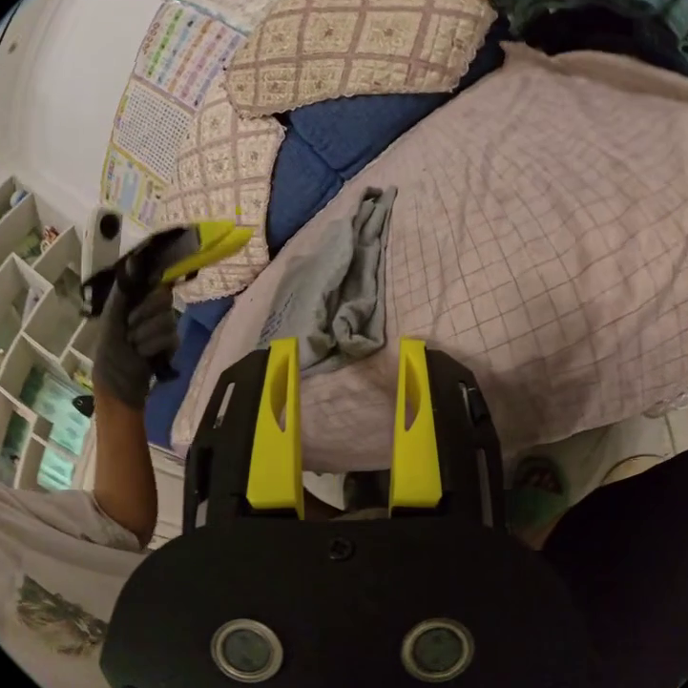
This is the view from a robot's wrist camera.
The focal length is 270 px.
[request] Hey, which is nearer the camera, the spot at x=516, y=165 or the spot at x=288, y=174?
[reply] the spot at x=516, y=165
[request] In terms of depth, which comes first from the camera: the spot at x=265, y=286 or the spot at x=187, y=174?
[reply] the spot at x=265, y=286
[request] Who's closer to the camera, the spot at x=593, y=291 or the spot at x=540, y=315?
[reply] the spot at x=593, y=291
[request] Length of the straight line joining the spot at x=187, y=174 and the spot at x=512, y=378?
[reply] 123.7 centimetres
[request] What depth does the camera see the spot at x=512, y=378 at?
[reply] 17.5 centimetres
